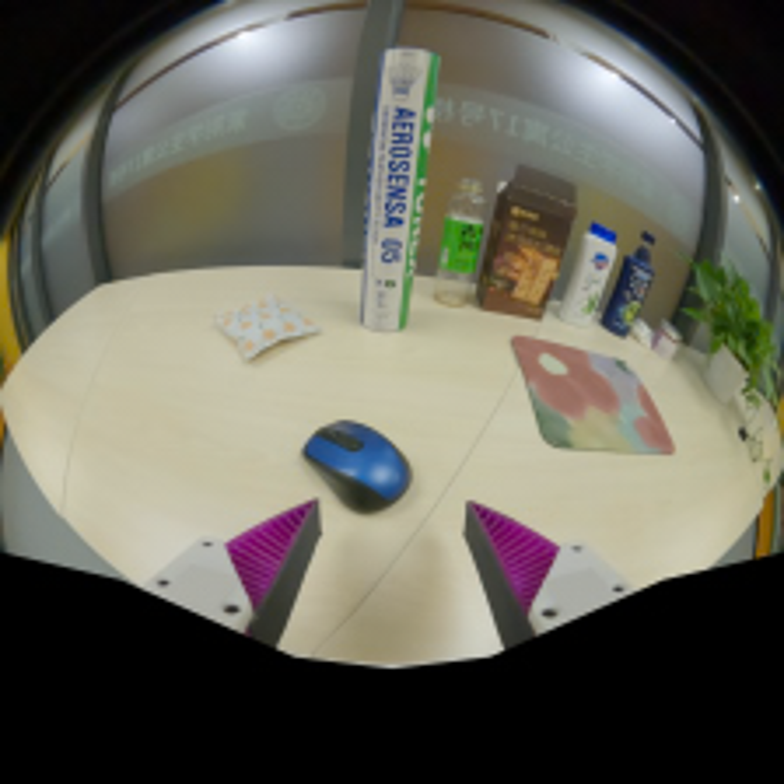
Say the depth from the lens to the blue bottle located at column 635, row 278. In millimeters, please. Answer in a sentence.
Along the camera's viewing axis, the blue bottle located at column 635, row 278 is 413 mm out.
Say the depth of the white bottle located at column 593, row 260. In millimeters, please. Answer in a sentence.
Along the camera's viewing axis, the white bottle located at column 593, row 260 is 406 mm out.
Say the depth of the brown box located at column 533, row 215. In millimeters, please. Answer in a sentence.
Along the camera's viewing axis, the brown box located at column 533, row 215 is 362 mm out.
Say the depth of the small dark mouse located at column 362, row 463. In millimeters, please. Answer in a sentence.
Along the camera's viewing axis, the small dark mouse located at column 362, row 463 is 217 mm out.
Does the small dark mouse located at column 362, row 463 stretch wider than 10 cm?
no
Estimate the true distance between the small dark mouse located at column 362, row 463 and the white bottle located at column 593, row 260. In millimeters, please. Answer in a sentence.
Taking depth into account, the small dark mouse located at column 362, row 463 and the white bottle located at column 593, row 260 are 496 mm apart.
